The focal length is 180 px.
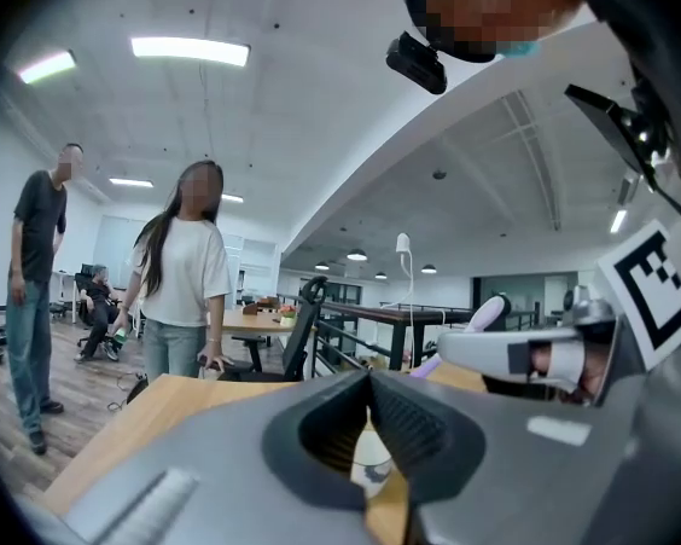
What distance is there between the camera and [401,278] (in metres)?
5.403

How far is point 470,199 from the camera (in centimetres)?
319.4

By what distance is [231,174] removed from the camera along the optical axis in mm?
3656

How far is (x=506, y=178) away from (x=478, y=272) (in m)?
2.902

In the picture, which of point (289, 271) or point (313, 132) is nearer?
point (313, 132)

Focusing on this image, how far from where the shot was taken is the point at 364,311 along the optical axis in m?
1.100

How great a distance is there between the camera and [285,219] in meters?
4.934

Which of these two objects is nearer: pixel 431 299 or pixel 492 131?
pixel 492 131

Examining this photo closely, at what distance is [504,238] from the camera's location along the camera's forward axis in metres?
3.931

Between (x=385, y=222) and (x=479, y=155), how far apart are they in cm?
288.1

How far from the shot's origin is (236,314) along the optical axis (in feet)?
5.842

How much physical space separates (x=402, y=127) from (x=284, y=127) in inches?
93.29

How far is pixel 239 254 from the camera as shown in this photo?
438.5 centimetres

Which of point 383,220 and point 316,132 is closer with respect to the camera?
point 316,132

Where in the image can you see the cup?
(370, 452)

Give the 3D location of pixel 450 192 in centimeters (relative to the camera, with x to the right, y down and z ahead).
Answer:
(220.2, -165.7, 314.6)

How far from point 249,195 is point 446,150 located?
4.616m

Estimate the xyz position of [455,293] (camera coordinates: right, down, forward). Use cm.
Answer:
(351.1, 61.6, 489.2)
